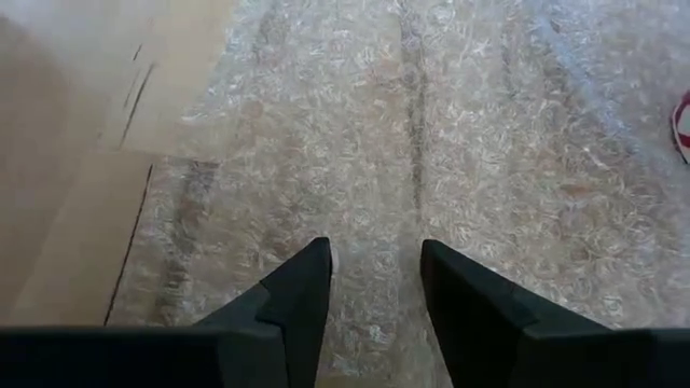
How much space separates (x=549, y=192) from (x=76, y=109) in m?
0.179

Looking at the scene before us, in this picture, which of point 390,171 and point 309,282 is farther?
point 390,171

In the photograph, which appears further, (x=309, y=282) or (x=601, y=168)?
(x=601, y=168)

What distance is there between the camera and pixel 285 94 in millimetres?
137

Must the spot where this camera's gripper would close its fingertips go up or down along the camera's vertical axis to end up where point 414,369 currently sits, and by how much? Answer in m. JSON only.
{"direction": "down", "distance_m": 0.033}

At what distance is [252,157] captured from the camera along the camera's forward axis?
0.126 metres

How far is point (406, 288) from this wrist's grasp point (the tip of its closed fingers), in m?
0.014

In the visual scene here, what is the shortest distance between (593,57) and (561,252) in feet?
0.320

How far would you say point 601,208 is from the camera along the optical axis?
13.1 cm

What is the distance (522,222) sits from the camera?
0.127 metres

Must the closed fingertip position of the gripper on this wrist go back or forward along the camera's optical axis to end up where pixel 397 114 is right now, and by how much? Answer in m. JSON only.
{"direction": "forward", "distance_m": 0.029}

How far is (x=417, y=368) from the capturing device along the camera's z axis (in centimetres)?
10.6

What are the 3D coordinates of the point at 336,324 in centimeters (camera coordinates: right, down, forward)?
(-0.3, 3.9, 10.8)

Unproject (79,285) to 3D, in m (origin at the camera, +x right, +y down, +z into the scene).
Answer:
(-0.083, 0.027, 0.106)

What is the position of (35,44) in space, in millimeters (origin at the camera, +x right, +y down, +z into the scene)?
(-122, -59, 134)

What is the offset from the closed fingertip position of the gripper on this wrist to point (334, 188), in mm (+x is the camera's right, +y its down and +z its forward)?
(-15, -22, 15)

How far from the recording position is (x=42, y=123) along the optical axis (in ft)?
0.406

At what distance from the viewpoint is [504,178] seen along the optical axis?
5.20 inches

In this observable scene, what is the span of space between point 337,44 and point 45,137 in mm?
115

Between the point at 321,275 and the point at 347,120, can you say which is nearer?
the point at 321,275

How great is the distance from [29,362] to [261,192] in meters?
0.089

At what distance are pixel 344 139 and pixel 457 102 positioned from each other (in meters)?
0.050

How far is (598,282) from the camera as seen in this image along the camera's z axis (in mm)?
121

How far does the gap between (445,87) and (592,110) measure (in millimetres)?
64

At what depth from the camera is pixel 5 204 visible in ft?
0.369
